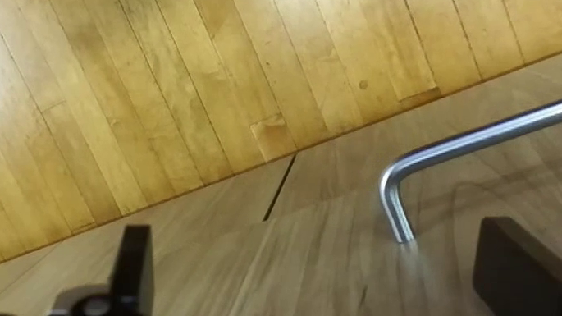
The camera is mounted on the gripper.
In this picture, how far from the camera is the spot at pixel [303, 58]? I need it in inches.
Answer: 36.8 in
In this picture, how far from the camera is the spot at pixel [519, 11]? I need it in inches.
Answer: 34.9 in
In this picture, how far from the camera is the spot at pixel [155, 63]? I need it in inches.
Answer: 38.0 in
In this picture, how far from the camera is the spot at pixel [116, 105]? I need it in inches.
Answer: 39.0 in
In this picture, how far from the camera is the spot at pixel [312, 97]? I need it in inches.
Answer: 37.4 in
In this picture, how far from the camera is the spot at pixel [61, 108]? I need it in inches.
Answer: 39.5 in
